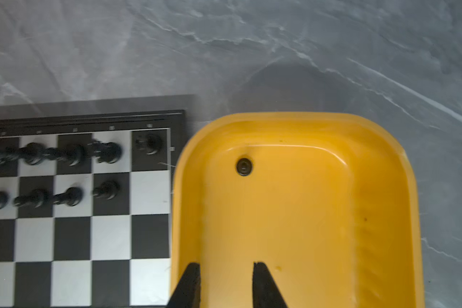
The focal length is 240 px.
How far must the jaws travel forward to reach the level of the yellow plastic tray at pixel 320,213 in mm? 105
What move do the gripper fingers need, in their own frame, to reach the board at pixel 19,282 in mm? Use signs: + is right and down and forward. -181, +117, +78
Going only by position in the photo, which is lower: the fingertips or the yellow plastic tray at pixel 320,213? the fingertips
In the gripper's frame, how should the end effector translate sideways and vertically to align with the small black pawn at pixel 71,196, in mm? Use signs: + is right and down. -132, +52
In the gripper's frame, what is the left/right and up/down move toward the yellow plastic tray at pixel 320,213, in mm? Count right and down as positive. +89, +70
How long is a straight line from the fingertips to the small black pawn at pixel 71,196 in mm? 178
